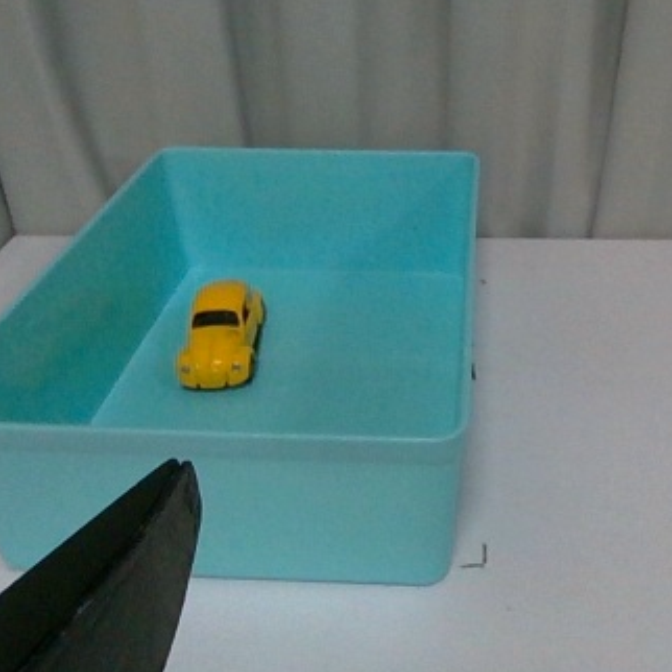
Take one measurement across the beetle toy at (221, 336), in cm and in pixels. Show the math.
Physical size ≈ 4.3 cm
Opposite edges: (188, 330), (256, 343)
Apparent size = √((256 - 188)² + (343 - 330)²) = 69 px
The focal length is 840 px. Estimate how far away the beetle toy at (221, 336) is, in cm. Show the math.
Depth = focal length · physical size / apparent size = 840 · 4.3 / 69 = 52.3 cm
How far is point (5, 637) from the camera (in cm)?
7.0
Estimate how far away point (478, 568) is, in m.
0.41
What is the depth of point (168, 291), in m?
0.61
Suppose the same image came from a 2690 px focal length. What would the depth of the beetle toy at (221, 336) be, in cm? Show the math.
Depth = focal length · physical size / apparent size = 2690 · 4.3 / 69 = 167.6 cm
